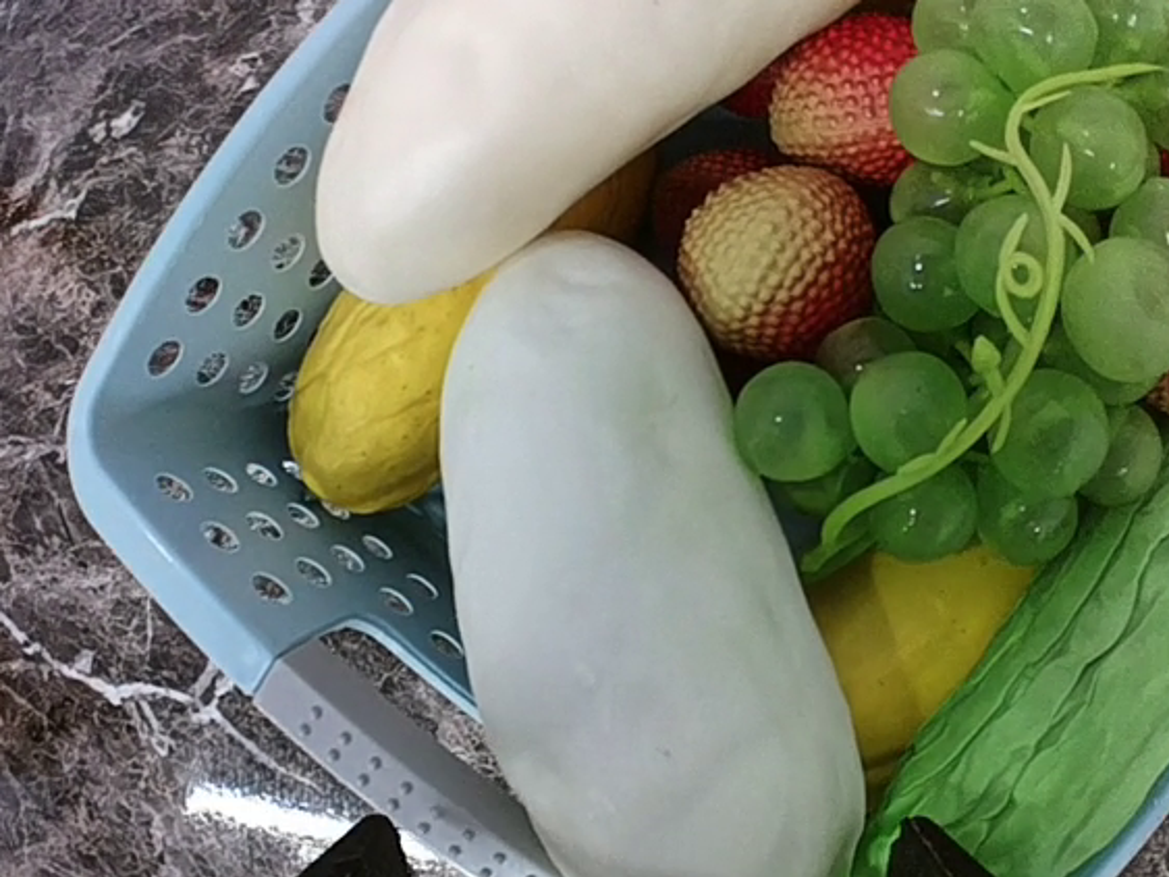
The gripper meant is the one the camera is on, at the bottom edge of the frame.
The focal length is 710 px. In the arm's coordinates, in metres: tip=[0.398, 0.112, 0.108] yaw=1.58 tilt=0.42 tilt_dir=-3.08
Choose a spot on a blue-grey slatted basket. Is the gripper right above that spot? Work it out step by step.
Blue-grey slatted basket: pixel (181, 468)
Going straight down, the gripper lands at: (647, 860)
Offset right in the image ≈ -0.093 m
Offset up in the image ≈ 0.057 m
Image right, in the arm's axes = (cos(yaw), sin(yaw)) = (cos(1.58), sin(1.58)) = (-0.009, 1.000)
Image up, in the arm's axes = (-sin(yaw), cos(yaw)) = (-1.000, -0.009)
Move = offset right · image right + offset up · image up = -0.093 · (-0.009, 1.000) + 0.057 · (-1.000, -0.009) = (-0.056, -0.094) m
Goal = tip + move = (0.398, 0.112) + (-0.056, -0.094) = (0.342, 0.018) m
Distance to move = √((-0.056)² + (-0.094)²) = 0.109 m
Lined up (within 0.02 m)? 0.109 ≥ 0.02, so no
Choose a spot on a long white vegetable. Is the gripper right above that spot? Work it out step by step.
Long white vegetable: pixel (667, 715)
Going straight down, the gripper lands at: (647, 860)
Offset right in the image ≈ 0.002 m
Offset up in the image ≈ 0.024 m
Image right, in the arm's axes = (cos(yaw), sin(yaw)) = (cos(1.58), sin(1.58)) = (-0.009, 1.000)
Image up, in the arm's axes = (-sin(yaw), cos(yaw)) = (-1.000, -0.009)
Move = offset right · image right + offset up · image up = 0.002 · (-0.009, 1.000) + 0.024 · (-1.000, -0.009) = (-0.024, 0.002) m
Goal = tip + move = (0.398, 0.112) + (-0.024, 0.002) = (0.374, 0.114) m
Distance to move = √((-0.024)² + 0.002²) = 0.024 m
Lined up (within 0.02 m)? 0.024 ≥ 0.02, so no
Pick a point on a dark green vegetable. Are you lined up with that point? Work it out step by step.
Dark green vegetable: pixel (1041, 759)
Going straight down, the gripper lands at: (647, 860)
Offset right in the image ≈ 0.061 m
Offset up in the image ≈ 0.011 m
Image right, in the arm's axes = (cos(yaw), sin(yaw)) = (cos(1.58), sin(1.58)) = (-0.009, 1.000)
Image up, in the arm's axes = (-sin(yaw), cos(yaw)) = (-1.000, -0.009)
Move = offset right · image right + offset up · image up = 0.061 · (-0.009, 1.000) + 0.011 · (-1.000, -0.009) = (-0.012, 0.061) m
Goal = tip + move = (0.398, 0.112) + (-0.012, 0.061) = (0.386, 0.173) m
Distance to move = √((-0.012)² + 0.061²) = 0.062 m
Lined up (within 0.02 m)? 0.062 ≥ 0.02, so no
